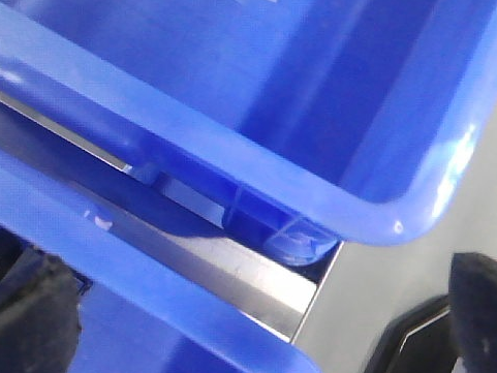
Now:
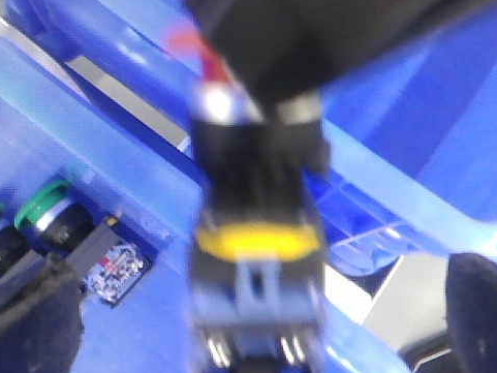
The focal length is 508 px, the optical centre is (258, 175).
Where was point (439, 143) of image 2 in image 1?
[374, 120]
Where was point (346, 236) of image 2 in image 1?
[274, 230]
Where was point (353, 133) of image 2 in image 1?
[287, 121]
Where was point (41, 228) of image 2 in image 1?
out of view
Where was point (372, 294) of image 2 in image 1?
[317, 284]
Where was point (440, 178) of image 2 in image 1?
[370, 157]
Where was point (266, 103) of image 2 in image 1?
moved
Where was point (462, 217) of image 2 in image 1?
[358, 202]
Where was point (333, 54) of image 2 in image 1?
moved
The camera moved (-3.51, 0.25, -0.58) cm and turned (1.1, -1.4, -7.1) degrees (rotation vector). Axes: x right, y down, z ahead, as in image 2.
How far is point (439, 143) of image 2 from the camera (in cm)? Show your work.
Same point in image 1: (374, 120)
Lens distortion: small
Corrected for the turn = (374, 120) rotated by (-1.1, 1.4, 7.1) degrees = (392, 145)
Disparity in x = 392 - 439 = -47 px
Pixels from centre = 392 - 258 = 134 px
Depth = (focal length * move right - pixels from centre * move ahead) / disparity = (508 * (-3.51) - 134 * (-0.58)) / (-47) = (-1783.08 - (-77.72)) / (-47) = -1705.36 / (-47) = 36.3 cm
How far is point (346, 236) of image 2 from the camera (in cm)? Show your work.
Same point in image 1: (274, 230)
Lens distortion: small
Corrected for the turn = (274, 230) rotated by (-1.1, 1.4, 7.1) degrees = (279, 242)
Disparity in x = 279 - 346 = -67 px
Pixels from centre = 279 - 258 = 21 px
Depth = (focal length * move right - pixels from centre * move ahead) / disparity = (508 * (-3.51) - 21 * (-0.58)) / (-67) = (-1783.08 - (-12.18)) / (-67) = -1770.9 / (-67) = 26.4 cm
